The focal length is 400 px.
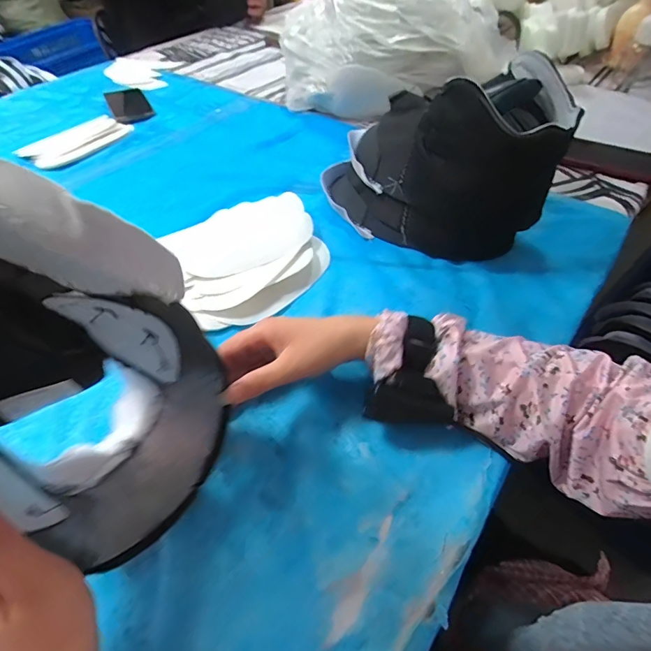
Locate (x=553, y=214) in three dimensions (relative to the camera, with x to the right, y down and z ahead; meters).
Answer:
(0.292, -0.143, 0.510)

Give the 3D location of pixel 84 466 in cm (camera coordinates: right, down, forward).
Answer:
(-18.7, 10.9, 30.9)

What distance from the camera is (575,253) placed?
1.584 feet

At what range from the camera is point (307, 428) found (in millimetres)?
352

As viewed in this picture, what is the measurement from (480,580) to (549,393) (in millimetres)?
296

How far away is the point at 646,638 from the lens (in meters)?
0.21

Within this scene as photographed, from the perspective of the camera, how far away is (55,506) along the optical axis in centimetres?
26.4

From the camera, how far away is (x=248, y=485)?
32.2 centimetres

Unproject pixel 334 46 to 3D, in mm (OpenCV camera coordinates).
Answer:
(16, -459, 656)

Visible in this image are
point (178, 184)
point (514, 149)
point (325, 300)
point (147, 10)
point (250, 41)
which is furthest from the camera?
point (147, 10)

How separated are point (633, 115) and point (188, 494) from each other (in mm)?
772

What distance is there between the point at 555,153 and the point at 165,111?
2.330ft

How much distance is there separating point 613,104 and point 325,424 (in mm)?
689

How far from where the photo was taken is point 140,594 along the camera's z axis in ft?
0.92

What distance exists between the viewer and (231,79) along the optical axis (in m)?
0.89

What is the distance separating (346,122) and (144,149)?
0.35 meters

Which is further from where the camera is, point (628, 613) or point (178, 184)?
point (178, 184)

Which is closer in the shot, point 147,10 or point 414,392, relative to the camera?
point 414,392

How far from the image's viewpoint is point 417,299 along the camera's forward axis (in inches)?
18.01

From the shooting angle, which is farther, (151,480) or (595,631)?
(151,480)

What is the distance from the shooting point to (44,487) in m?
0.28

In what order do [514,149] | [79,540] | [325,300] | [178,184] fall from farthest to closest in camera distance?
[178,184] → [325,300] → [514,149] → [79,540]

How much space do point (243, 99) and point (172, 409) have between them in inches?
26.78
